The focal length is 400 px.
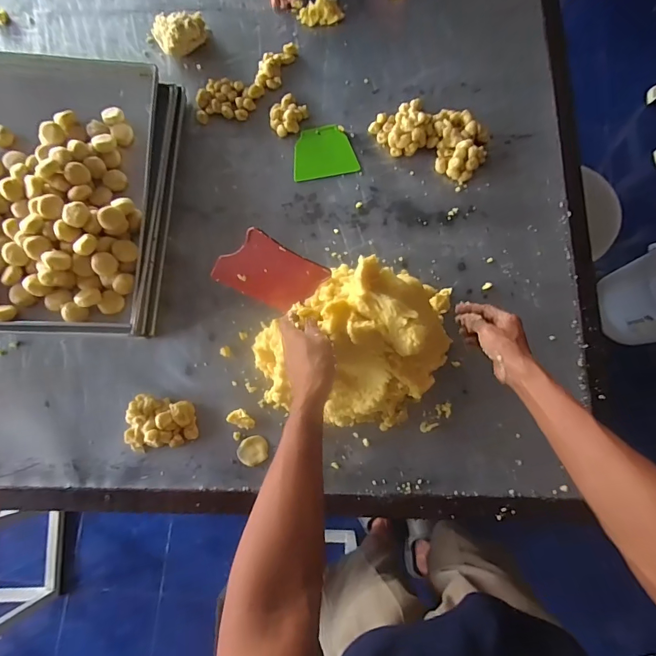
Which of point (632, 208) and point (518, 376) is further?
point (632, 208)

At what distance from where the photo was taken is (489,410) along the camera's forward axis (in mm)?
691

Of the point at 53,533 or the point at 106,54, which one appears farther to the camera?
the point at 53,533

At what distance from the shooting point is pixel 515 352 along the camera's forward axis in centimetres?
51.0

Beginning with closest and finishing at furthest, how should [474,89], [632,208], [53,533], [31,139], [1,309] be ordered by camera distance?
1. [1,309]
2. [31,139]
3. [474,89]
4. [53,533]
5. [632,208]

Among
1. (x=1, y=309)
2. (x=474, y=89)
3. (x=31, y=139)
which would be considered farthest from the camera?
(x=474, y=89)

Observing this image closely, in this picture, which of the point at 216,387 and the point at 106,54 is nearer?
the point at 216,387

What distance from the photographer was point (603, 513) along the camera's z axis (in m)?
0.388

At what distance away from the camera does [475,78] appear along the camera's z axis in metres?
0.822

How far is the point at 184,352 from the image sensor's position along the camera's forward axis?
0.726 meters

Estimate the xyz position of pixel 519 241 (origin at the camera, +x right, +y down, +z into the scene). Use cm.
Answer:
(35.6, -16.0, 75.3)

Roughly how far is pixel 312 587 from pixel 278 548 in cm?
4.2

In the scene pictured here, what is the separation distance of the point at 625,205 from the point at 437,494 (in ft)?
5.823

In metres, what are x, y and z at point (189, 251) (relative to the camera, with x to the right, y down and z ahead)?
(-0.255, -0.141, 0.746)

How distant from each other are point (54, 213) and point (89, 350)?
0.238 m

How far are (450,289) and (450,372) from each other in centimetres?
14.9

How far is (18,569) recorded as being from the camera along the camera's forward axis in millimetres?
1252

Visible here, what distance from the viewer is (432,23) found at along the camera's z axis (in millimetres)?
847

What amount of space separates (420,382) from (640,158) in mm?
1794

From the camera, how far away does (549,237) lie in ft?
2.480

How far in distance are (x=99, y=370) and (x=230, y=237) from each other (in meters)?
0.335

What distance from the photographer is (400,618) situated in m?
0.563

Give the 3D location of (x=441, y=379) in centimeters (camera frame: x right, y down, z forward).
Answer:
(19.9, 8.9, 70.7)
